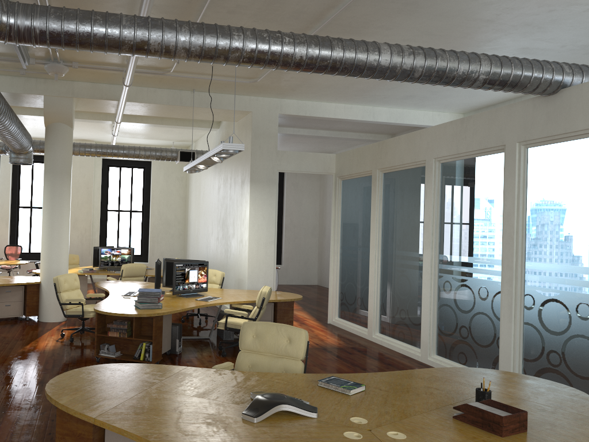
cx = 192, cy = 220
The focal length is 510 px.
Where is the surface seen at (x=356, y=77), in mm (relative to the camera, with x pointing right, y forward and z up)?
(1617, 5021, 1413)

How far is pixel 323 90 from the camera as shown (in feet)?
30.7

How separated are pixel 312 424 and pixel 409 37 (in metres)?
5.64

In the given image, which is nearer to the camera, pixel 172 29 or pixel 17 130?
pixel 172 29

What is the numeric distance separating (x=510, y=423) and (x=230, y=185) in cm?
877

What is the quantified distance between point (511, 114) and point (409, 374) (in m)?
3.72

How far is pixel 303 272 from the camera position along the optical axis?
688 inches

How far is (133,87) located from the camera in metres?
9.50

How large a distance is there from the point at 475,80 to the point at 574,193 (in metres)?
1.55

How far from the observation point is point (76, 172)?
1582 centimetres

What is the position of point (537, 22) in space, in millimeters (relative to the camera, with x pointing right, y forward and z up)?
(4145, 6130, 2381)

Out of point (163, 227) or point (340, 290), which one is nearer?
point (340, 290)

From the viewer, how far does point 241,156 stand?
1058 centimetres

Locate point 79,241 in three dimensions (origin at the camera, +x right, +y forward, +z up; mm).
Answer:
(-3503, 15823, -633)

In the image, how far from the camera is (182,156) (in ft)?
40.5

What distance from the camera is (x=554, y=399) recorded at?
3.52 meters

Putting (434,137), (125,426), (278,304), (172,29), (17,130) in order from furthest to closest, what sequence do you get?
(17,130), (278,304), (434,137), (172,29), (125,426)

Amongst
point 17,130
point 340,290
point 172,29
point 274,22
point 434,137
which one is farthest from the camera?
point 340,290

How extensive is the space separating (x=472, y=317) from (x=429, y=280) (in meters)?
0.86

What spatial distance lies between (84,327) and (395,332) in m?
5.00

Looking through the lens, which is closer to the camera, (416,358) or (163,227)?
(416,358)

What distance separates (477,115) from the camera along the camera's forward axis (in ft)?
21.3

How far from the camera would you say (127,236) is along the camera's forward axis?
2422 centimetres
